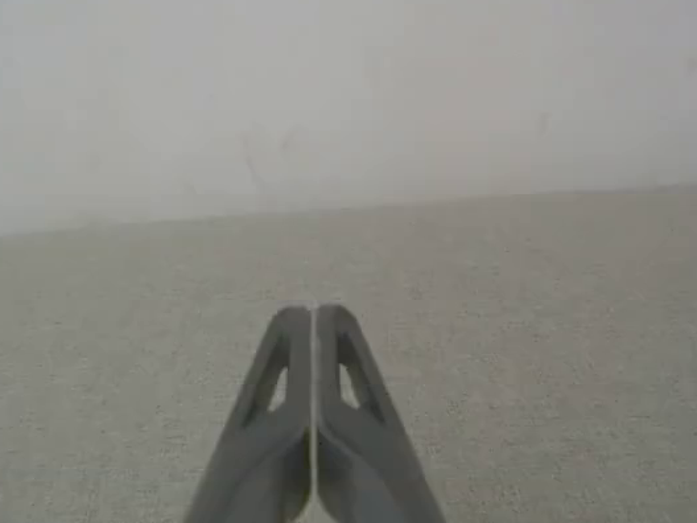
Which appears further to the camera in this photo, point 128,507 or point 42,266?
point 42,266

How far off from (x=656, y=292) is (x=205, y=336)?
23.0 centimetres

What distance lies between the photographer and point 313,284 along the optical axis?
1.186 ft

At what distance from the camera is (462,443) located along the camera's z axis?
0.866 ft

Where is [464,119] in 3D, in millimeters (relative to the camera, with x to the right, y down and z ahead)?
(102, -126, 576)

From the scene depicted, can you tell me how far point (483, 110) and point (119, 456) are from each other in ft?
1.39

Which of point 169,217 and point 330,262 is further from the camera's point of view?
point 169,217

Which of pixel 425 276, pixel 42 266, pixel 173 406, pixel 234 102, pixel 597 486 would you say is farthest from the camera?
pixel 234 102

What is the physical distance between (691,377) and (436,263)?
0.453ft

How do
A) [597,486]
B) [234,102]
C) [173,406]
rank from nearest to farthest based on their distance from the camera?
[597,486], [173,406], [234,102]

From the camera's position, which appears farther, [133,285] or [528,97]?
[528,97]

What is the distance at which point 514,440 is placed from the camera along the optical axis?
26.3 cm

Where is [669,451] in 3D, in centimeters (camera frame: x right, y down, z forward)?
(12.4, 7.3, 25.5)

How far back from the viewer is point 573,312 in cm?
32.4

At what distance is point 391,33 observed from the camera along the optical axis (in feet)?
1.71

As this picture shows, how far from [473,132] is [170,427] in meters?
0.40

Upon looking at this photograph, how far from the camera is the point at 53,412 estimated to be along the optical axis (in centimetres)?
30.0

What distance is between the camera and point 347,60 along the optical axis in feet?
1.75

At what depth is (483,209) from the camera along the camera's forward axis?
0.42 m

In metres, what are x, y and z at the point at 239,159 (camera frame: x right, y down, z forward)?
(-0.100, -0.092, 0.584)

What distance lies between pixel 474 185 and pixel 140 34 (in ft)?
1.06

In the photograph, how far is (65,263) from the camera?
41.1 cm

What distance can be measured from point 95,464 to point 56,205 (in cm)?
39.3
